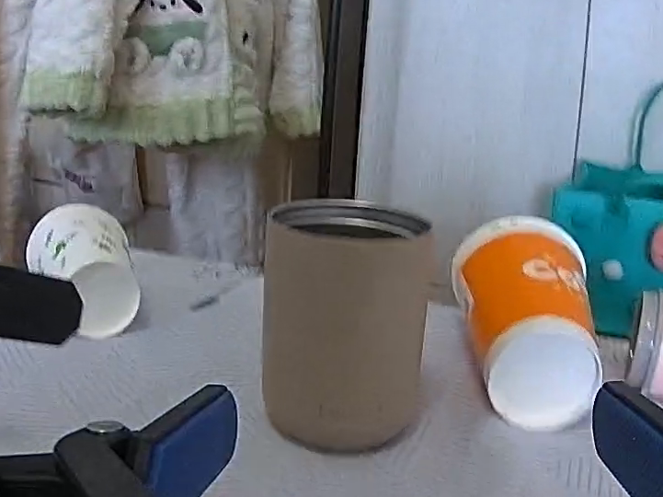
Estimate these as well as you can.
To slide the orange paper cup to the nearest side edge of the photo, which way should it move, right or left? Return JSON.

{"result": "right"}

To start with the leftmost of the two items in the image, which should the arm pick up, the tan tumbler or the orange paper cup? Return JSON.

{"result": "the tan tumbler"}

